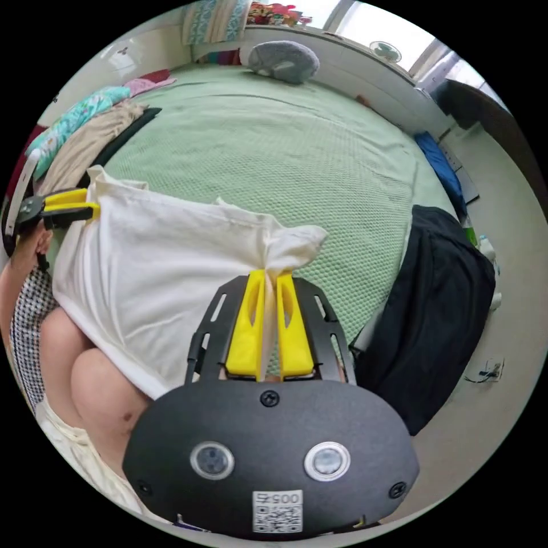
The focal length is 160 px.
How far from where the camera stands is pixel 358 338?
0.179m

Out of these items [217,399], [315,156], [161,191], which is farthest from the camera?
[315,156]

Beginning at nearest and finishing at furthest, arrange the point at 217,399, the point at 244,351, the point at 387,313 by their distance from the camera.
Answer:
the point at 217,399 → the point at 244,351 → the point at 387,313

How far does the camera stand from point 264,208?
0.658 feet

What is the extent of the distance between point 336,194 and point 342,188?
0.026m

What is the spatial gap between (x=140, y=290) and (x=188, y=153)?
243 millimetres

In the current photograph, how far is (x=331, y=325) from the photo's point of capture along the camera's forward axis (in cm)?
7.6

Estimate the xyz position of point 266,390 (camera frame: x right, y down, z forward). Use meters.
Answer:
(-0.003, 0.039, 0.047)

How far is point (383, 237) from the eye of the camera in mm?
227

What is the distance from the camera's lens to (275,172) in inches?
8.74

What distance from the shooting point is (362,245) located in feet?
0.709

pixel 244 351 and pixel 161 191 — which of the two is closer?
pixel 244 351

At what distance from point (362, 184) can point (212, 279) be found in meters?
0.312

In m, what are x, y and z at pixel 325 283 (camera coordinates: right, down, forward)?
(0.062, 0.007, 0.194)

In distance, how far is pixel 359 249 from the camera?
0.213 metres

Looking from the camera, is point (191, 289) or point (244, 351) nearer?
point (244, 351)

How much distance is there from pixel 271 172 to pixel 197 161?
0.127 m

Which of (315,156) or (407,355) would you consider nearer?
(407,355)

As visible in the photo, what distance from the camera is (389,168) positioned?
0.305m

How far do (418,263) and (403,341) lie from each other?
11.1cm

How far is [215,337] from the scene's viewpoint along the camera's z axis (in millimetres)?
69

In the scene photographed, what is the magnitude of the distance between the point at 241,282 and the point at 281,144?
0.300 metres

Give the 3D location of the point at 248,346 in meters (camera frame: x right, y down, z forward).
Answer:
(-0.012, 0.031, 0.067)
